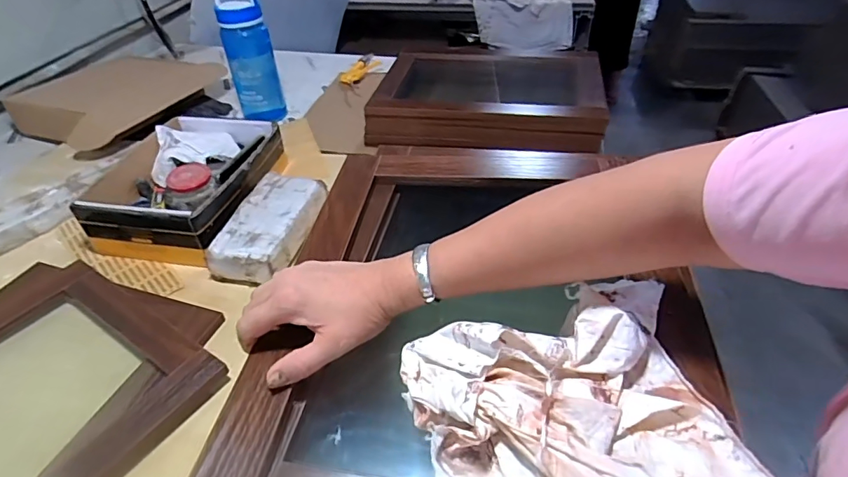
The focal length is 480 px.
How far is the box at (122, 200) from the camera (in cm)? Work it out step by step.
Edges: (70, 208), (279, 132)
Actual size ≈ 37.9 cm
Size in the image = √((279 − 70)² + (208 − 132)²) = 222 px
Depth = focal length × actual size / size in the image = 480 × 37.9 / 222 = 81.9 cm
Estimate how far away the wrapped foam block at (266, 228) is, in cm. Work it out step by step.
Edges: (307, 177), (230, 280)
Actual size ≈ 20.4 cm
Size in the image = √((307 − 230)² + (280 − 177)²) = 129 px
Depth = focal length × actual size / size in the image = 480 × 20.4 / 129 = 75.9 cm
